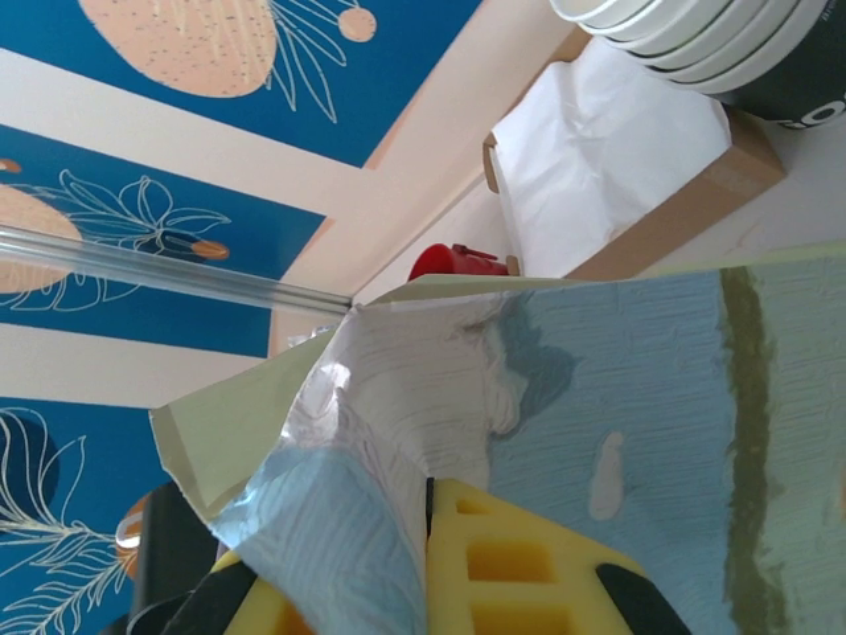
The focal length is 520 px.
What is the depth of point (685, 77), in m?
0.27
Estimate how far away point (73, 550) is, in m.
0.71
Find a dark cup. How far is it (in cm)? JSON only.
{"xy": [800, 93], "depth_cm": 27.6}
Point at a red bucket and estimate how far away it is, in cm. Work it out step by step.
Pixel: (439, 258)
Opposite edges: (416, 262), (496, 258)
Apparent size = sqrt((496 - 416)**2 + (262 - 258)**2) = 80 px
Actual size ~ 7.9 cm
Distance from the camera = focal length * actual size / apparent size = 520 * 7.9 / 80 = 51.4 cm
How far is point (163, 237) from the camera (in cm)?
81.6
